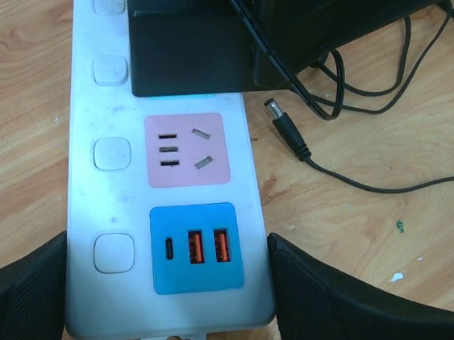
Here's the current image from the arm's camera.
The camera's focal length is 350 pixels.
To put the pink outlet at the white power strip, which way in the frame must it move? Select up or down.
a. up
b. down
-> b.
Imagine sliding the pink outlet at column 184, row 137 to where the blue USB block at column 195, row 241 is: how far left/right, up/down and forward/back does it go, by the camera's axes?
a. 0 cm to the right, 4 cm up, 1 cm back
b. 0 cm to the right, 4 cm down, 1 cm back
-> b.
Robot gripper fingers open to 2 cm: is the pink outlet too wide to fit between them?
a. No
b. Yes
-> b.
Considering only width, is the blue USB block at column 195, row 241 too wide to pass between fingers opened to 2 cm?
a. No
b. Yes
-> b.
